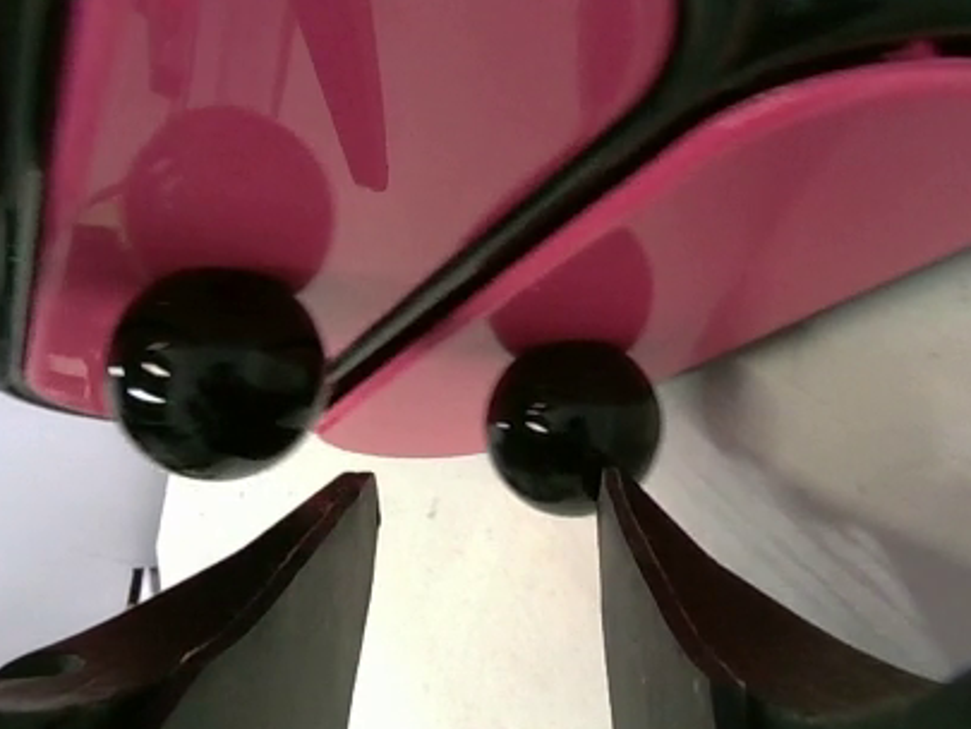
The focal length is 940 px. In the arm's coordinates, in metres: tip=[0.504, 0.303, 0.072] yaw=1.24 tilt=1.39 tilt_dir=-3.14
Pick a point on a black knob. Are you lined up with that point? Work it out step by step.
Black knob: at (214, 351)
Going straight down, the gripper lands at: (486, 495)
Offset right in the image ≈ 0.008 m, ignoring height (the point only appears left of the landing spot because of the viewpoint)
Offset up in the image ≈ 0.013 m
Image right, in the arm's axes = (cos(yaw), sin(yaw)) = (cos(1.24), sin(1.24)) = (0.325, 0.946)
Image up, in the arm's axes = (-sin(yaw), cos(yaw)) = (-0.946, 0.325)
Move = offset right × image right + offset up × image up = 0.008 × (0.325, 0.946) + 0.013 × (-0.946, 0.325) = (-0.010, 0.012) m
Target = tip + move = (0.504, 0.303) + (-0.010, 0.012) = (0.494, 0.315) m
Length of the move = √((-0.010)² + 0.012²) = 0.016 m
Lined up (within 0.02 m)? 0.016 < 0.02, so yes
